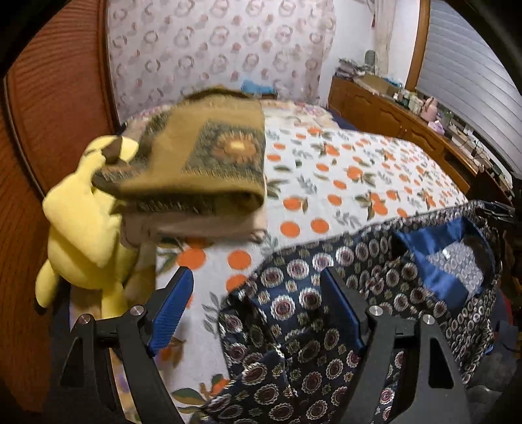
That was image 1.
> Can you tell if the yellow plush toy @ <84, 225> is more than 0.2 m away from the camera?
yep
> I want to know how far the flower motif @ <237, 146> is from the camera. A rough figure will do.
0.19 m
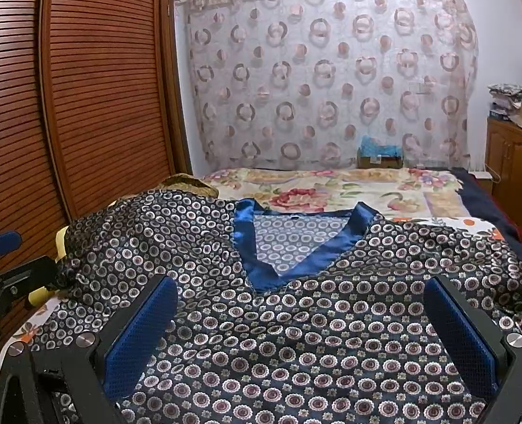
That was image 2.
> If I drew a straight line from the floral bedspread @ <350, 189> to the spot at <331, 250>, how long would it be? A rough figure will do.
0.92 m
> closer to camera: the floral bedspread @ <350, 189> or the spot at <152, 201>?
the spot at <152, 201>
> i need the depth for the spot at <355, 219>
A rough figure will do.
0.45 m
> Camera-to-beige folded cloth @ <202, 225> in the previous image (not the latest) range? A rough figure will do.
0.18 m
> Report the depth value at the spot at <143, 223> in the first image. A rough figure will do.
0.18 m
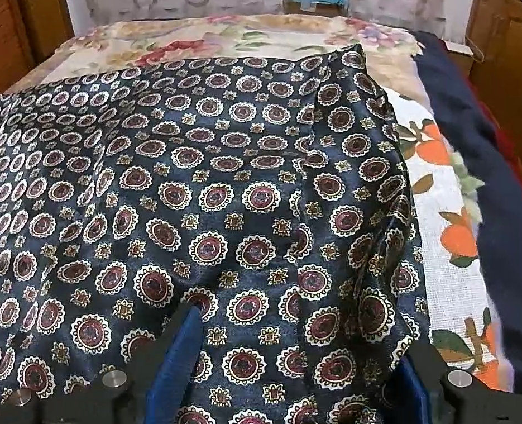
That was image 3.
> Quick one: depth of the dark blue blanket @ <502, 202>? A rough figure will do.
0.52 m
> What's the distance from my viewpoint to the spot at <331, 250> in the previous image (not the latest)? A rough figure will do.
0.41 m
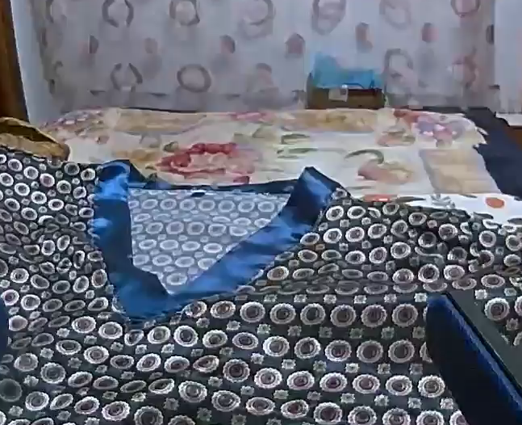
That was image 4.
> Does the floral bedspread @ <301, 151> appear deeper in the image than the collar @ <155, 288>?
yep
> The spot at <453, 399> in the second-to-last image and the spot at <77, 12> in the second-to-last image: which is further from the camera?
the spot at <77, 12> in the second-to-last image
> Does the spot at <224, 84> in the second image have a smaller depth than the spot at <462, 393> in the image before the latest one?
nope
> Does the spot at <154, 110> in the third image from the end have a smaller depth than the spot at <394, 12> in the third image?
yep
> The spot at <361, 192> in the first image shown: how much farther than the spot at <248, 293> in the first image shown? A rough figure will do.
0.13 m
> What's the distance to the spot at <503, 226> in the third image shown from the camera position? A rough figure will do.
0.48 m
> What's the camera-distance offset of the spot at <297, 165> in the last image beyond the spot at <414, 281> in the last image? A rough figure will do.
0.84 m
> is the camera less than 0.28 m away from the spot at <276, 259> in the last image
nope
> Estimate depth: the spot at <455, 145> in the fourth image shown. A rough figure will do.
1.26 m
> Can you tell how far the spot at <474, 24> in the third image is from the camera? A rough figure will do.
1.45 m
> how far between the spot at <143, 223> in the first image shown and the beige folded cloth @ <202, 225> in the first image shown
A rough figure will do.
0.07 m
